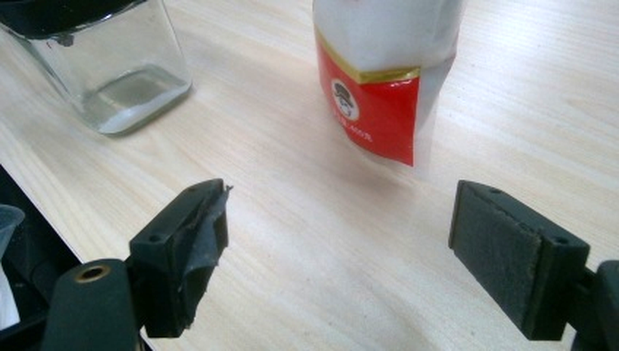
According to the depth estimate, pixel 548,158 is one hundred seventy-one millimetres from the camera.
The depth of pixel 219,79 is two hundred thirty-nine millimetres.
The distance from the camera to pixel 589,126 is one hundred eighty-three millimetres.
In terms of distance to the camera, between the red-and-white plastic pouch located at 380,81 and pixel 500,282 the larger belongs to the red-and-white plastic pouch located at 380,81.
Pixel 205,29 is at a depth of two hundred ninety-one millimetres.
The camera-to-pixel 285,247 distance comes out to one hundred forty-nine millimetres.
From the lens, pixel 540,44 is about two hundred thirty-eight millimetres away.
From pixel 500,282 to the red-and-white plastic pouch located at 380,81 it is eighty millimetres.
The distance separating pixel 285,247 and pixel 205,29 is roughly two hundred thirty-six millimetres.
